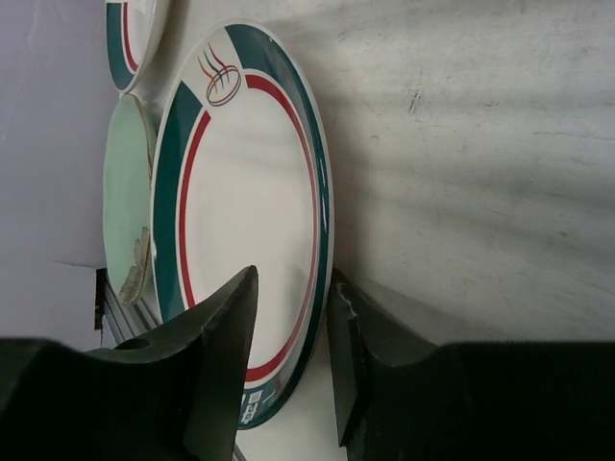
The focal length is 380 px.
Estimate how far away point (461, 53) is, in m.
0.109
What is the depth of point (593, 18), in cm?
8.4
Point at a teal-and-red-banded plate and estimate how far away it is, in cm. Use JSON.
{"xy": [242, 196], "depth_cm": 20.0}
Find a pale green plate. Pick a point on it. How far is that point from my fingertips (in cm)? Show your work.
Where the fingertips would meet: pixel (291, 278), depth ≈ 14.9 cm
Pale green plate: pixel (131, 138), depth ≈ 36.0 cm
Ahead = object depth − fingertip depth = 36.0 − 14.9 = 21.1 cm
Right of the fingertips ≈ -16.4 cm
Down from the fingertips ≈ -11.1 cm
Straight-line distance = √(ahead² + right² + down²) = √(21.1² + (-16.4)² + (-11.1)²) = 28.9 cm
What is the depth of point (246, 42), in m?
0.168
